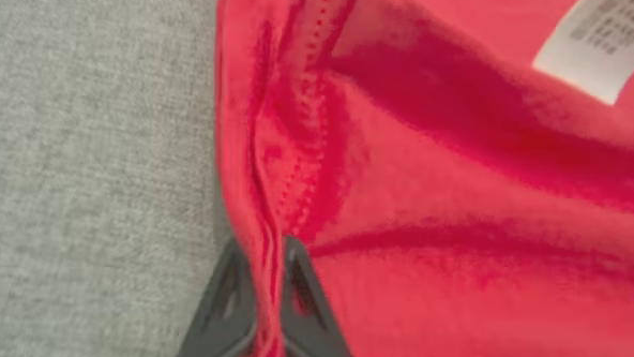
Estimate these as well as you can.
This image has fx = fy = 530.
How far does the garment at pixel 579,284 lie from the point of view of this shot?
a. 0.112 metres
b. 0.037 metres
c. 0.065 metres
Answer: a.
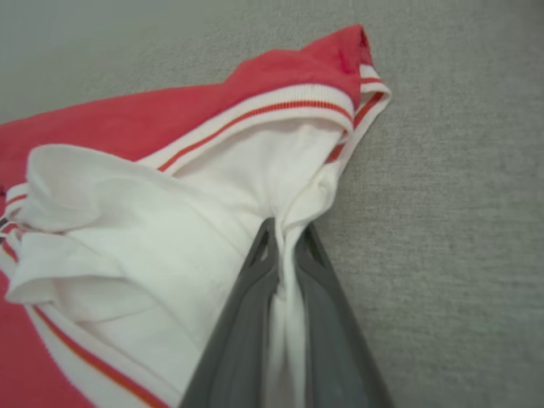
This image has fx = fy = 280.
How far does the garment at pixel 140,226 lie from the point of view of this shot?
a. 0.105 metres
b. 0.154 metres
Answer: a.
